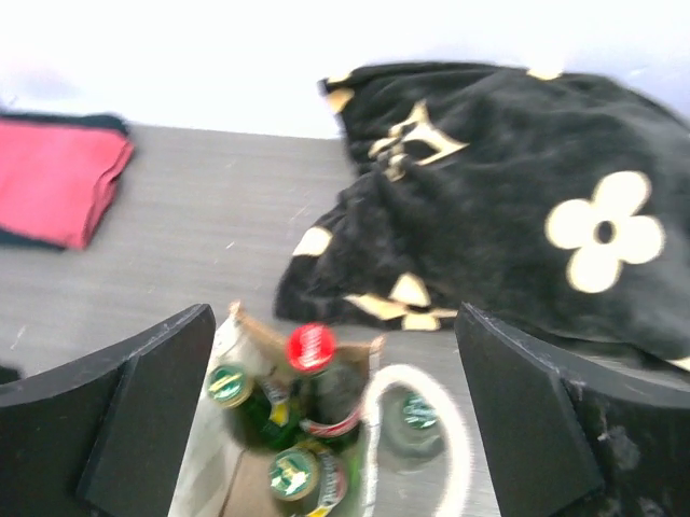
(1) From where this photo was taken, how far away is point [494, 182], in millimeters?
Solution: 406 mm
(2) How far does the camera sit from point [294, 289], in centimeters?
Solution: 50.9 cm
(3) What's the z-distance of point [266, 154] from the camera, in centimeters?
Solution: 64.2 cm
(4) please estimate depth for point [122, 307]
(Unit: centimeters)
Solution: 52.4 cm
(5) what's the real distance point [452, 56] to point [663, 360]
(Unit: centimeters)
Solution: 42.8 cm
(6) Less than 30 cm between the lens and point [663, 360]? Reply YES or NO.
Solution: NO
